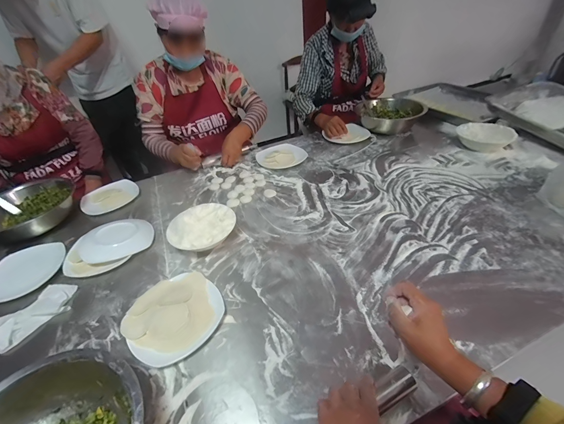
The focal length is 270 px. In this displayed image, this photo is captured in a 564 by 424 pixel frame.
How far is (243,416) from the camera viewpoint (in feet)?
1.337

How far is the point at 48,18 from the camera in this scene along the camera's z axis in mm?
1296

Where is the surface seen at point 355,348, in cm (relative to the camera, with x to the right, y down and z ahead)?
(12.8, 23.8, 47.4)

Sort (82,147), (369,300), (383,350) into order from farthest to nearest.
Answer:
(82,147)
(369,300)
(383,350)

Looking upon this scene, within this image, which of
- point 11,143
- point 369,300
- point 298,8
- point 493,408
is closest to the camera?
point 493,408

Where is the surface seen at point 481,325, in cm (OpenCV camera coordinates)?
(36.0, 20.5, 49.8)

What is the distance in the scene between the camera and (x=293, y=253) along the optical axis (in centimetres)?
66.2

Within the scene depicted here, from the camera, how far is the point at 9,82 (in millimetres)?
940

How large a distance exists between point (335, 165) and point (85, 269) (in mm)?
826

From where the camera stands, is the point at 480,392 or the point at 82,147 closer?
the point at 480,392

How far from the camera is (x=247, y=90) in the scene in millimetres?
1175

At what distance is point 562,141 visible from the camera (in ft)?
3.112

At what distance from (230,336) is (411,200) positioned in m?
0.616

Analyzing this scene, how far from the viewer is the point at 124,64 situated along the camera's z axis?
1.578 metres

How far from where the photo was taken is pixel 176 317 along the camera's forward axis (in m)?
0.520

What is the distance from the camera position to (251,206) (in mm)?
827

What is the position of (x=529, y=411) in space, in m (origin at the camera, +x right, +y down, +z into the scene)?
(0.271, 0.219, 0.304)

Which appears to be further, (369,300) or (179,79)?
(179,79)

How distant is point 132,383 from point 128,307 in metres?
0.237

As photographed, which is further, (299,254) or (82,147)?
(82,147)

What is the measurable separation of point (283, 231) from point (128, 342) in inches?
16.37

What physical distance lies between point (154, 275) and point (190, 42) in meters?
0.828

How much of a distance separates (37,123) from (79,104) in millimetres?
784
